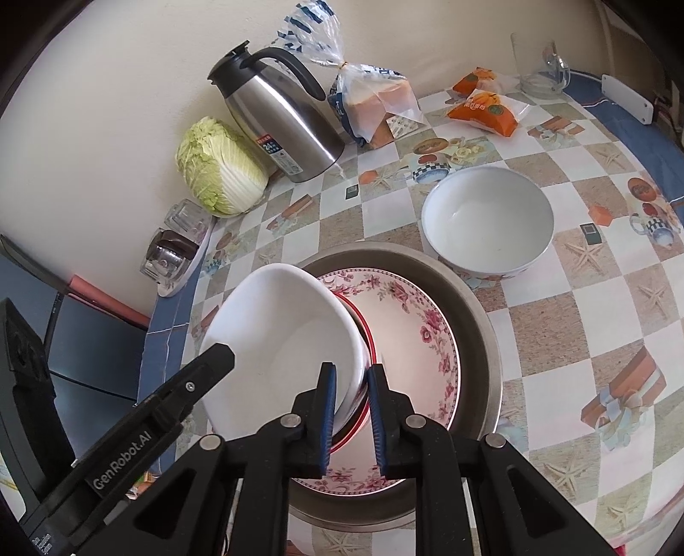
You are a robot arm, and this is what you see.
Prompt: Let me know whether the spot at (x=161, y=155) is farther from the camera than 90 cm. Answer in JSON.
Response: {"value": false}

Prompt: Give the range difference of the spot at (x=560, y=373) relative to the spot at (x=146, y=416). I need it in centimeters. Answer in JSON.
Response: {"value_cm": 8.3}

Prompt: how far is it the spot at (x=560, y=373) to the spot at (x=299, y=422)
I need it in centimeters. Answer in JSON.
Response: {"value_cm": 20.2}

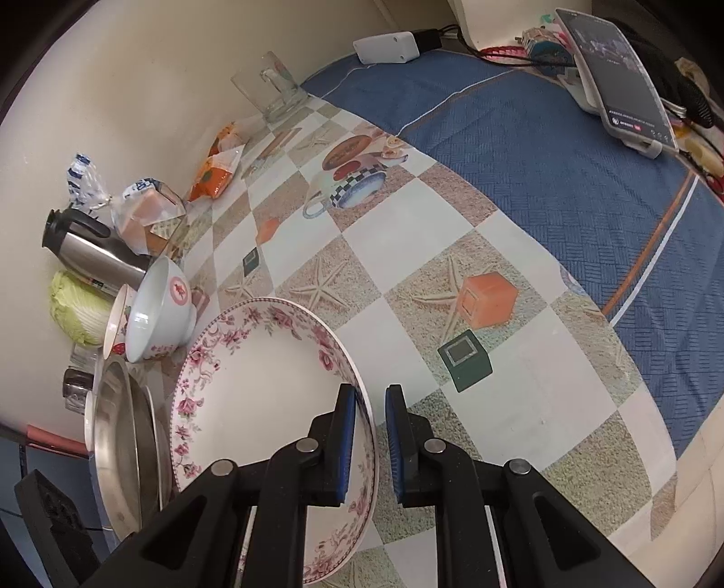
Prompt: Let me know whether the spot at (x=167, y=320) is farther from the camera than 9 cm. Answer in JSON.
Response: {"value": true}

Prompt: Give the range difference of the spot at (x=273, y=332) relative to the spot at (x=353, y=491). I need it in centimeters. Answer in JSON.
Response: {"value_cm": 4.8}

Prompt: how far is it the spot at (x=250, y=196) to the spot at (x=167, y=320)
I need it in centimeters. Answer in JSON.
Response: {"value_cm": 17.3}

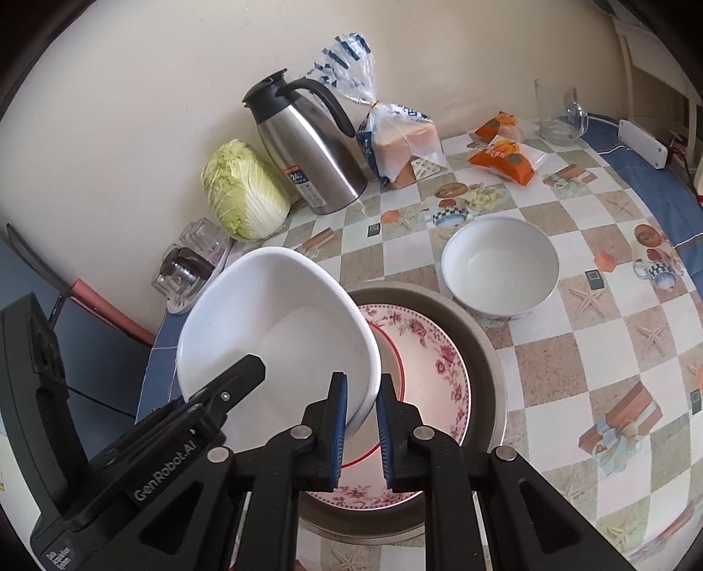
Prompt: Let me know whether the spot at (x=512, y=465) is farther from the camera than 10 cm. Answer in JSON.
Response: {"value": false}

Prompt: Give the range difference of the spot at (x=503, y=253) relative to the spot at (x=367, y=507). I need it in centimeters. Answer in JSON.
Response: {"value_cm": 8.5}

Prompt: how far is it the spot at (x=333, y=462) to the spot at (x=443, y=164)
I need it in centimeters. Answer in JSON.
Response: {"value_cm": 45.2}

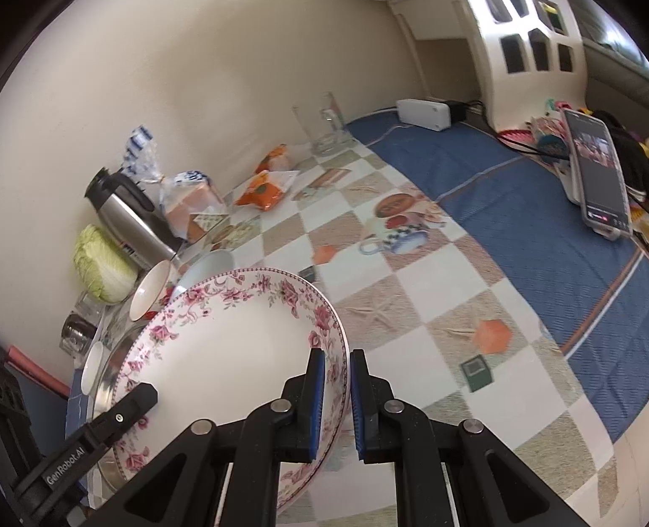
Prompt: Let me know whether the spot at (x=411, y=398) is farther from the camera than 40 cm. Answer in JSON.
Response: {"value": false}

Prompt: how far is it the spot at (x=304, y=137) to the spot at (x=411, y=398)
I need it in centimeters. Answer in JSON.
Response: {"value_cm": 58.8}

